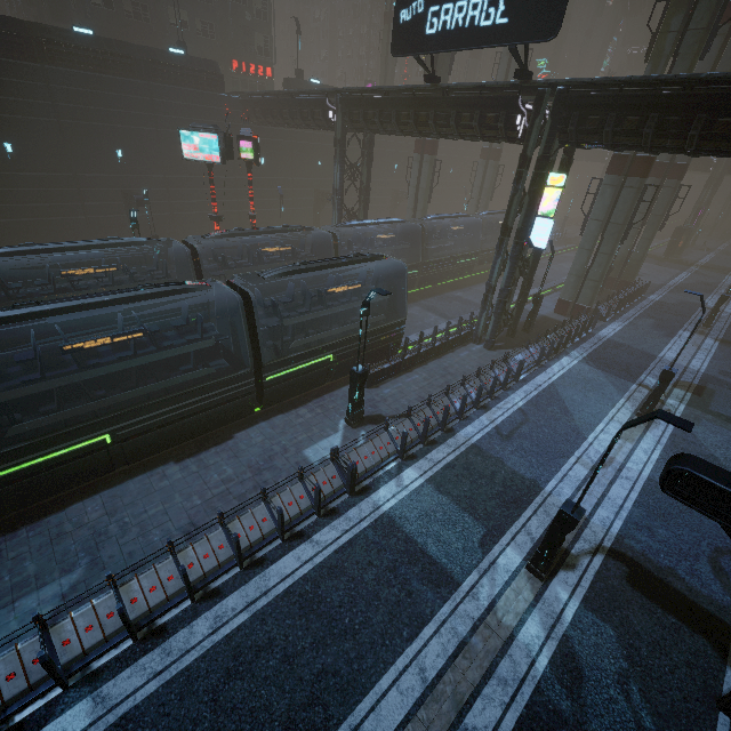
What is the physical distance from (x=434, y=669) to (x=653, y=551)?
761 centimetres

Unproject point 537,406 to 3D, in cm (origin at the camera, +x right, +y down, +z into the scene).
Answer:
(777, 183, 1653)

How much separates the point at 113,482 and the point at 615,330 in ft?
95.1

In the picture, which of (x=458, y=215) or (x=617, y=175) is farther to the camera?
(x=458, y=215)

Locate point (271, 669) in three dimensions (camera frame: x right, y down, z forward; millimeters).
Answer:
(-1950, 6298, 7562)

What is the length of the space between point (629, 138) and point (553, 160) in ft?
15.5

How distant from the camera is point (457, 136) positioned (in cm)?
1870

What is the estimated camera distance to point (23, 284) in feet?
48.8

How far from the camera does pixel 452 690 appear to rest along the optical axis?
751cm

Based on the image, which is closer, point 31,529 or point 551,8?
point 31,529

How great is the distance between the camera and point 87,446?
10.4m

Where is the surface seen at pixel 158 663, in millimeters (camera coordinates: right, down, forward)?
(-4256, 6109, 7504)

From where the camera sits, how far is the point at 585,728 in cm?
720

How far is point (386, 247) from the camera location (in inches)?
988

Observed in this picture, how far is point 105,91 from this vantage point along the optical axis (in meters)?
25.0

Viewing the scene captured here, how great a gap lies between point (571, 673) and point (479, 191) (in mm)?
40937

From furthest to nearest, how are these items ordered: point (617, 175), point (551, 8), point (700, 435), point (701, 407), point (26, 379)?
point (617, 175) > point (701, 407) > point (700, 435) > point (551, 8) > point (26, 379)

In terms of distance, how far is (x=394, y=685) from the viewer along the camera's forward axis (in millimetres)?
7512

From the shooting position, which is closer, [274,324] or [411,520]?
[411,520]

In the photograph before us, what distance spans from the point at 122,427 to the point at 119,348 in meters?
2.51

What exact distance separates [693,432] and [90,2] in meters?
50.2

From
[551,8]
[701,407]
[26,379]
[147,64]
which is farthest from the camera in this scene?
[147,64]

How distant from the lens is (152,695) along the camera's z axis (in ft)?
23.2
